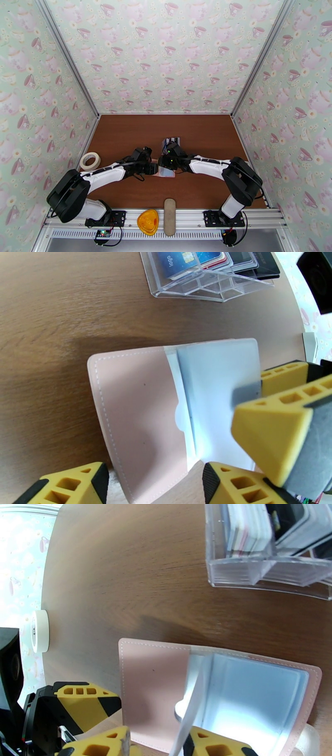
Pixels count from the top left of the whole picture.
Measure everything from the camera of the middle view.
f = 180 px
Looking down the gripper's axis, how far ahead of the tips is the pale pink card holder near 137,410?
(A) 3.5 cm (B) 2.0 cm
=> B
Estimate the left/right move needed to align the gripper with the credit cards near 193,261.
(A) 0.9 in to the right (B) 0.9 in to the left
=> A
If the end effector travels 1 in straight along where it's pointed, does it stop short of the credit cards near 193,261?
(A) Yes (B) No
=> A
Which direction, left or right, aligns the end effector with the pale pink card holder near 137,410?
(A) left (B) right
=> A
